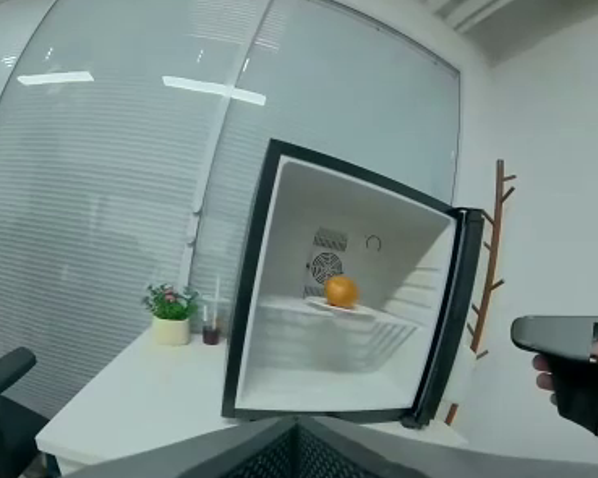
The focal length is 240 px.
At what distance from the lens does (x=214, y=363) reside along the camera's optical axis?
0.583 m

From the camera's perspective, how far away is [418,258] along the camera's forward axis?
54.0cm

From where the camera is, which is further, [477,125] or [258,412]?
[477,125]

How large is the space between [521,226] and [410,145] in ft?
1.947

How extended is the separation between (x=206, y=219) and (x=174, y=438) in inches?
26.99

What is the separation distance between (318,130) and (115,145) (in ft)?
2.489

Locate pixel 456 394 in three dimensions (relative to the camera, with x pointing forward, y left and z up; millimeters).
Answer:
(399, -344, -319)

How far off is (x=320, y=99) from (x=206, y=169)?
533 mm

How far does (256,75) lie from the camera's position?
0.919 metres

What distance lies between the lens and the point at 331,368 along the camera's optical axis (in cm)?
55.9

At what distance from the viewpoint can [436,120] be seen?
113.2 centimetres

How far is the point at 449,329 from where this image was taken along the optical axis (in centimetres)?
42.3

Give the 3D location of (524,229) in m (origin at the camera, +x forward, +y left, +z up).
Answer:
(0.810, -0.921, 0.086)

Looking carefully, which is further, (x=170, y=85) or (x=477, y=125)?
(x=477, y=125)

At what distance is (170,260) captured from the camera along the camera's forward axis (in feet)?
2.623

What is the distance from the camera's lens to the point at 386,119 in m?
1.048

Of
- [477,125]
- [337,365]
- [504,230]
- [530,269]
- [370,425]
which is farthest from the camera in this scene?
[477,125]

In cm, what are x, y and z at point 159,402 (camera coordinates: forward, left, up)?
(35.8, 27.0, -29.7)

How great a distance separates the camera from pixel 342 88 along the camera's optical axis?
1.005 m

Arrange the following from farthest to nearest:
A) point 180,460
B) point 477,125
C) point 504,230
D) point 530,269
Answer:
point 477,125
point 504,230
point 530,269
point 180,460

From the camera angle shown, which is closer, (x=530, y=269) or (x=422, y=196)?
(x=422, y=196)

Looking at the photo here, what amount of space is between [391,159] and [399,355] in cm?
83.5

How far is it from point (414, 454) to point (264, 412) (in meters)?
0.382
